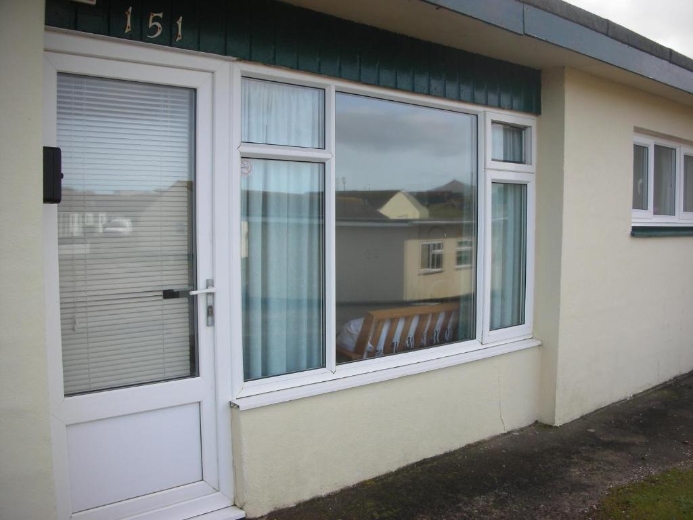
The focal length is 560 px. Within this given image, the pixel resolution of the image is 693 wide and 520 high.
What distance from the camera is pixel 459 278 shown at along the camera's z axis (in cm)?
474

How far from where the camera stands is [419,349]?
4.32m

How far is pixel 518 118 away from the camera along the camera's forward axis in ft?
15.7

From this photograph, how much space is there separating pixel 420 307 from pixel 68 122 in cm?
287

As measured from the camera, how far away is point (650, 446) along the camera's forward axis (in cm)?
454

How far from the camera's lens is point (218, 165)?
3135 mm

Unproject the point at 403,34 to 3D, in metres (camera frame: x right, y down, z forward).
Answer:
(0.40, -1.58, 3.90)

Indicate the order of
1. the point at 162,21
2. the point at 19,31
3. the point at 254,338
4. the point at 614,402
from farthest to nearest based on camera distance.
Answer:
the point at 614,402, the point at 254,338, the point at 162,21, the point at 19,31

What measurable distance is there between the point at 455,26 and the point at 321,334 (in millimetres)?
2237

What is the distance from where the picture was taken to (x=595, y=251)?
5.11 m

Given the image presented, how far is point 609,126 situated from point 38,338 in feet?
16.3

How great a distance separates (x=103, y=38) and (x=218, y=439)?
2.22m

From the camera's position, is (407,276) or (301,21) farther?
(407,276)

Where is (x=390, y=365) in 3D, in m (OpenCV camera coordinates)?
(0.32, 0.76, 4.02)

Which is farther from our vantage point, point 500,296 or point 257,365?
point 500,296

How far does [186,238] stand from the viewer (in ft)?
10.3

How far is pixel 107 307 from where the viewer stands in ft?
9.59

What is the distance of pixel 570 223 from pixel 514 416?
5.66 ft

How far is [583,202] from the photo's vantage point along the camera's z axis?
4.96 metres

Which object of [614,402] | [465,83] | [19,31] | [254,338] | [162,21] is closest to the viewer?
[19,31]

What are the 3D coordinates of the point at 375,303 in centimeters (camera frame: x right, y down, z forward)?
(22, 33, 425)

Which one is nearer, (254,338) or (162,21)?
(162,21)

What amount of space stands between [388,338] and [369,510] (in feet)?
4.16
